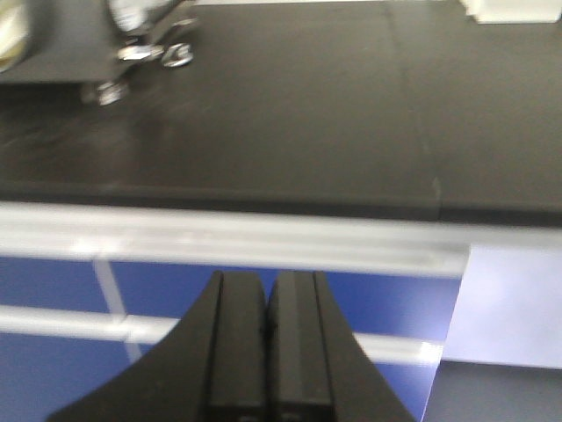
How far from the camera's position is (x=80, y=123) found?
0.517 meters

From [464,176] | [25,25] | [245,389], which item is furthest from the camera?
[25,25]

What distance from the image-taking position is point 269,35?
73.9 centimetres

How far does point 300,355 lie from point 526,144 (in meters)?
0.435

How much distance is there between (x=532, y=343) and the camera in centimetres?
117.6

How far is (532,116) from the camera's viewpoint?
476mm

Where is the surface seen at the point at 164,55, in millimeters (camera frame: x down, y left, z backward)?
(-204, 160, -655)

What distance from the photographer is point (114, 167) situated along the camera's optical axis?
1.453 feet

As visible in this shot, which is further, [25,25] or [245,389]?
[25,25]

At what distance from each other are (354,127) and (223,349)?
1.353ft

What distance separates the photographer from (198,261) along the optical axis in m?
0.467

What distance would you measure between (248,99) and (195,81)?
0.330ft

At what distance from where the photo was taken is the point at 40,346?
0.627 meters

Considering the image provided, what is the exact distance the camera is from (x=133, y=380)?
0.236ft

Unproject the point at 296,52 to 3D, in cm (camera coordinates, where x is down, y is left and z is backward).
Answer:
(-21.4, -3.9, -66.6)

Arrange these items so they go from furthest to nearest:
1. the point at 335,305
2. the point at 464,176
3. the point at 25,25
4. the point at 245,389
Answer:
the point at 25,25 → the point at 464,176 → the point at 335,305 → the point at 245,389

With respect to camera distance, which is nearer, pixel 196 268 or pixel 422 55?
pixel 196 268

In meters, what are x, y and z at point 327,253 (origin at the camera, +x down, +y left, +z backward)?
(0.061, -0.056, -0.428)

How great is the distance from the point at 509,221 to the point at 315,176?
16.9cm

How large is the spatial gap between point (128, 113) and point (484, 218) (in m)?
0.407

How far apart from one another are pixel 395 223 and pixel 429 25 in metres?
0.491

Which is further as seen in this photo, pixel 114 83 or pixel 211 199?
pixel 114 83

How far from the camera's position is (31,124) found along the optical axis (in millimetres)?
520
